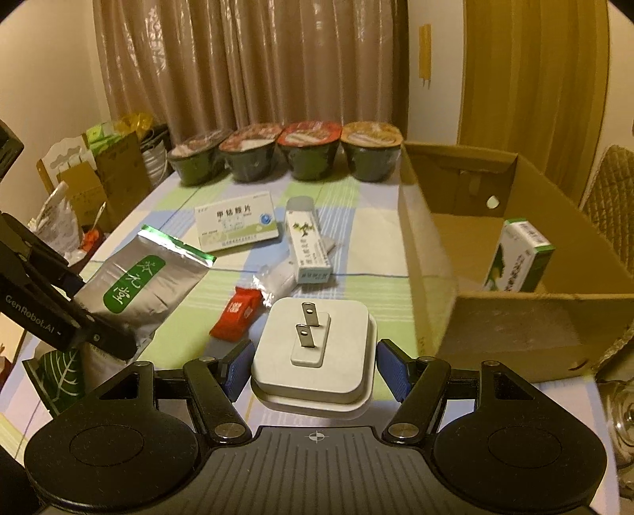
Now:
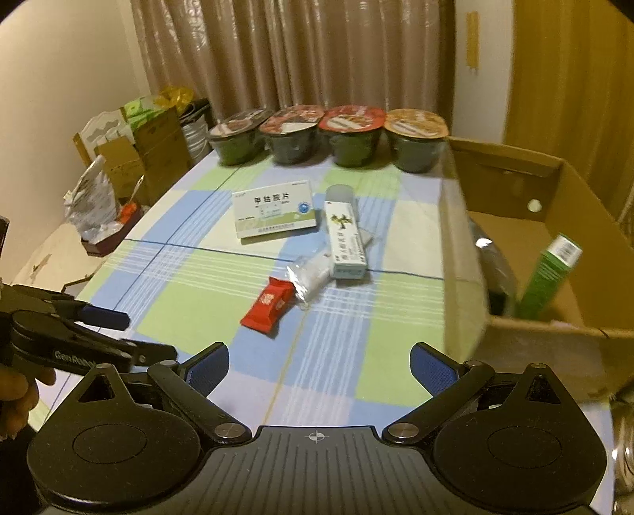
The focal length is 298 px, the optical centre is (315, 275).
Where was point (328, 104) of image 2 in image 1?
[284, 122]
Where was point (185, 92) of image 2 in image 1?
[144, 117]
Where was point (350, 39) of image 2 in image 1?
[305, 59]
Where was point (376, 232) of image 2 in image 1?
[338, 239]
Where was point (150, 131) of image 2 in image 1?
[111, 157]
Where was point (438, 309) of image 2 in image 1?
[406, 306]
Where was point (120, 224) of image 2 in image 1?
[83, 252]
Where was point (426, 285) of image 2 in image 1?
[392, 284]
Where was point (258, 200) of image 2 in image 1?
[220, 214]
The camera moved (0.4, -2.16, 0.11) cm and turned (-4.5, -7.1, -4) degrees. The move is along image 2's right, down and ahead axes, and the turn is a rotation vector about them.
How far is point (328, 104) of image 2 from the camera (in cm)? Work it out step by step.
Same point in image 1: (284, 122)
Lens distortion: too large to triangulate
Depth ≈ 138.9 cm
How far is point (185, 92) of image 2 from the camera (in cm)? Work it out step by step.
Same point in image 1: (144, 117)
Lens distortion: too large to triangulate
Depth ≈ 133.6 cm
